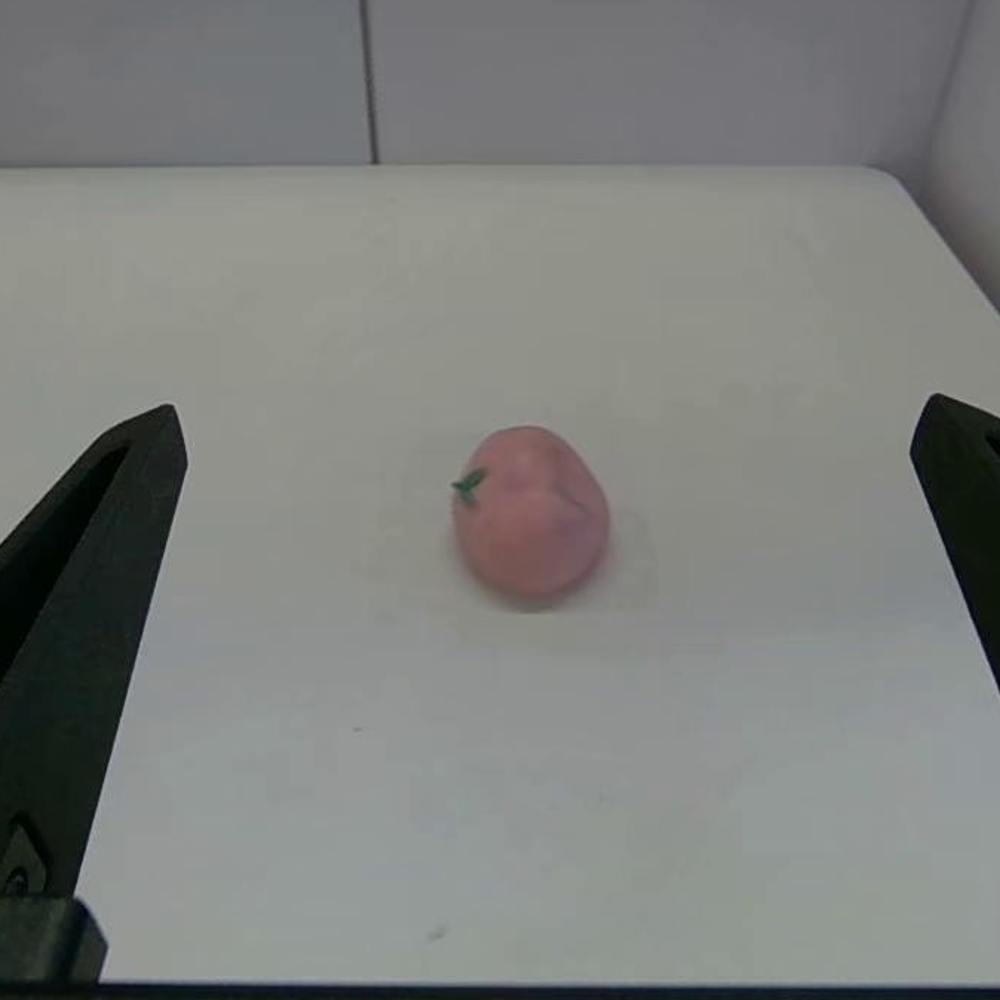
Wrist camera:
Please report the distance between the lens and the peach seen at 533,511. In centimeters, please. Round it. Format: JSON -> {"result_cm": 44}
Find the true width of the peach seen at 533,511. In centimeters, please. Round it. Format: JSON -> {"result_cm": 8}
